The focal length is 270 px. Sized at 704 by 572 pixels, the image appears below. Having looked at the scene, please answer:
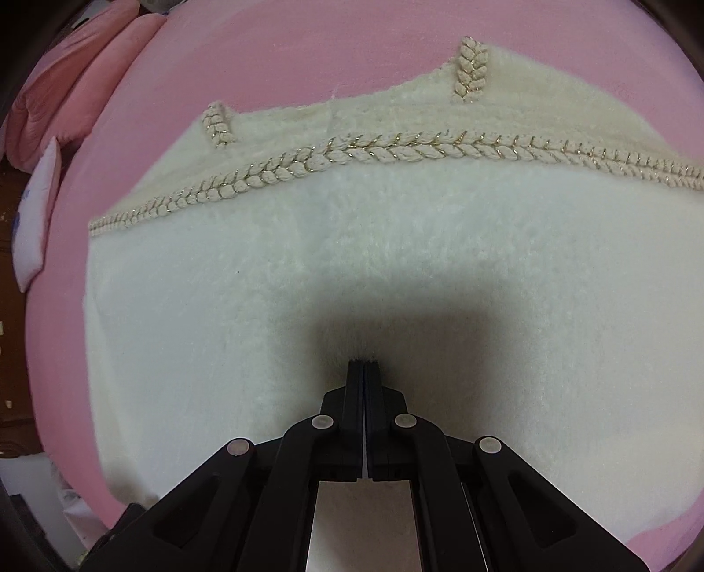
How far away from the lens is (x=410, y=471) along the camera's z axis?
0.208 ft

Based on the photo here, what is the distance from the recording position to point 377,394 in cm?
9.4

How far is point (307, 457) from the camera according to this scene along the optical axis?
0.06m

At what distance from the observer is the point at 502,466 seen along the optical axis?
0.05 m

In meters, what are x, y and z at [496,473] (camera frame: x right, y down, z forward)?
(0.036, 0.045, 0.048)

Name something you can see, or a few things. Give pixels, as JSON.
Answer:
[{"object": "white cushion", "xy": [34, 219]}]

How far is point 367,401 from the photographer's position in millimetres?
92

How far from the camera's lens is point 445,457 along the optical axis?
0.193ft

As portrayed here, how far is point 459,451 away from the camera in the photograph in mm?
65

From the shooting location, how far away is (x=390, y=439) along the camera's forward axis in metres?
0.07
